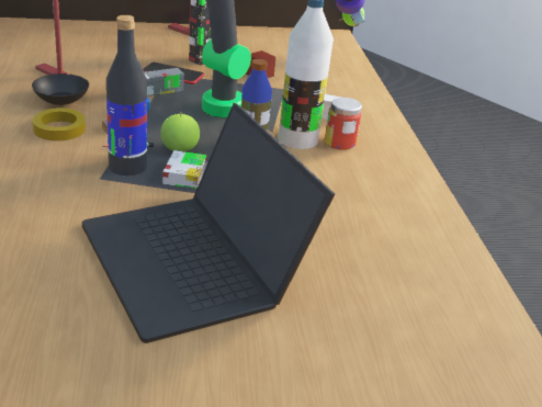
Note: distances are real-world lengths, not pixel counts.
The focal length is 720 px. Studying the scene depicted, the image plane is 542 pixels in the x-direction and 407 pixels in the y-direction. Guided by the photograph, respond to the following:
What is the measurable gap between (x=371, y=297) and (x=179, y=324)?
0.312 meters

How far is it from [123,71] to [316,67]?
1.301 feet

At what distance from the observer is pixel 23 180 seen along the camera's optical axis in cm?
133.3

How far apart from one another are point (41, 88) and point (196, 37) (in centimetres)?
44.0

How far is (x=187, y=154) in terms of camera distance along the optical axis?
1419 millimetres

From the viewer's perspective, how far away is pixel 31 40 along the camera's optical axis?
195.2 cm

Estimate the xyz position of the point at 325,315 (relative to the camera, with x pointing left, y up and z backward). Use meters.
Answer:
(-0.082, -0.169, -1.091)

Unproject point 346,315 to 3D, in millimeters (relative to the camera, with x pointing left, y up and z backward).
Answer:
(-113, -170, -1096)

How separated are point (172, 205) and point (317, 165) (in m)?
0.351

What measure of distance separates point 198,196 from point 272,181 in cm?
21.9

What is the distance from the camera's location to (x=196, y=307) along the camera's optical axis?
1.056 meters

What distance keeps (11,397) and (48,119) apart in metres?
0.789

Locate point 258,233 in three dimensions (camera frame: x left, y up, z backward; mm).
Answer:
(20, -47, -1140)

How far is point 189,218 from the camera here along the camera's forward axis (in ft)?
4.112

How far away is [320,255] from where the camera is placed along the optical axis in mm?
1222

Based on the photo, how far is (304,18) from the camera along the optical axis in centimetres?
142.5

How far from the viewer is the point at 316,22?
1.418 meters

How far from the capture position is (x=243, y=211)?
3.877 ft
